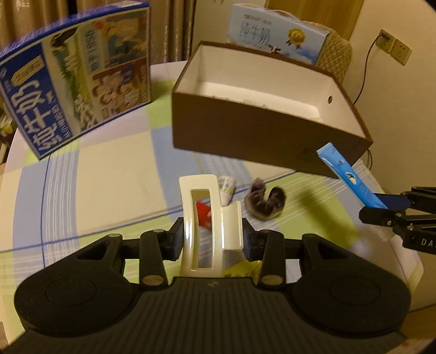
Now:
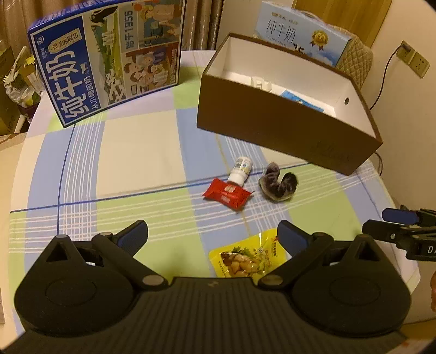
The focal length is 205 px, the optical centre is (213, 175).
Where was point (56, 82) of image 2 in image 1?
[24, 114]
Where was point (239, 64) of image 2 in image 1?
[214, 73]
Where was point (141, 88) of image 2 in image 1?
[112, 110]
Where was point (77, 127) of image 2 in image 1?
[52, 159]
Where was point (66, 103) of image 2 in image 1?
[37, 136]
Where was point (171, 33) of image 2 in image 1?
[137, 49]
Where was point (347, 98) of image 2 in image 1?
[331, 97]
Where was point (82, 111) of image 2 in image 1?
[54, 141]
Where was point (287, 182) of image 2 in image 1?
[274, 198]
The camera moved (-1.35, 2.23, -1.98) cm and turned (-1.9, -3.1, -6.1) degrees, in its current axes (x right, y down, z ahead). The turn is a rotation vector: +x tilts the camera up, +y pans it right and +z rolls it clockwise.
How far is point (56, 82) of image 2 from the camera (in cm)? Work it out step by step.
In image 1: (24, 114)
Lens distortion: too large to triangulate
Depth ≈ 23.8 cm
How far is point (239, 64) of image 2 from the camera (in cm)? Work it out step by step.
In image 1: (214, 73)
Lens distortion: too large to triangulate
Depth ≈ 47.0 cm
